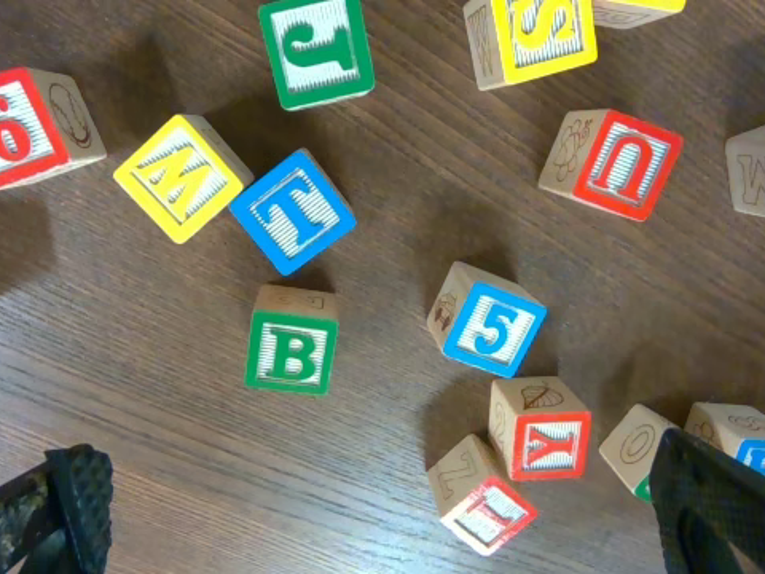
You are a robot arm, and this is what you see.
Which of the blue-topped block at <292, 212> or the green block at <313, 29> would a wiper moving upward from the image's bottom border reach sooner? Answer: The blue-topped block
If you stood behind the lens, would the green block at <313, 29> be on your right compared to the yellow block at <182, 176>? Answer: Yes
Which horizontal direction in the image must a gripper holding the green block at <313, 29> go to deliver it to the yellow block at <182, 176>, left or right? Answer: Left
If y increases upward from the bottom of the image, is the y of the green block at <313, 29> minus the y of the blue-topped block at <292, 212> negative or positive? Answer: Positive
